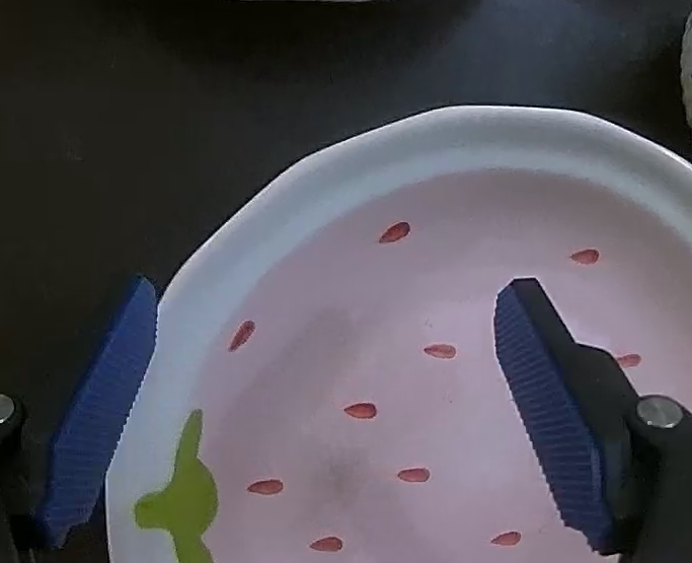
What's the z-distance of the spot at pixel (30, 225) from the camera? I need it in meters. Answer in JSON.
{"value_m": 0.173}
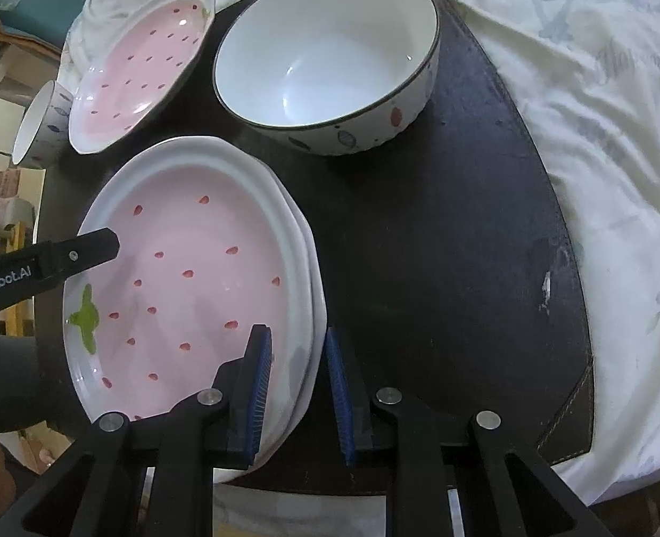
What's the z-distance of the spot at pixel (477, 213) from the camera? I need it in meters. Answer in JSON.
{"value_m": 0.145}
